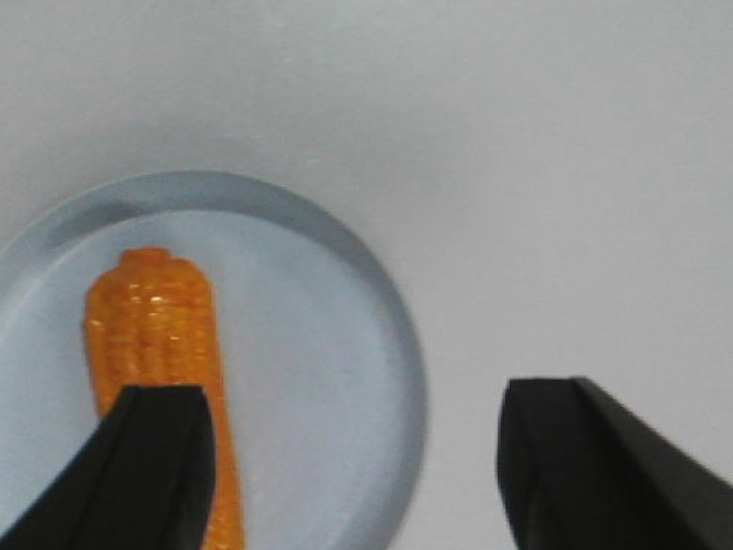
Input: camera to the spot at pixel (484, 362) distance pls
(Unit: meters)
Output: Around 0.298 meters.
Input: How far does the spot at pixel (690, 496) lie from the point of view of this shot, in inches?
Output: 3.2 inches from the camera.
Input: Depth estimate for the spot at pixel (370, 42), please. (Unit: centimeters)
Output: Estimated at 30.0 centimeters.
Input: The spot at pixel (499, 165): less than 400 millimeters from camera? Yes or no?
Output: Yes.
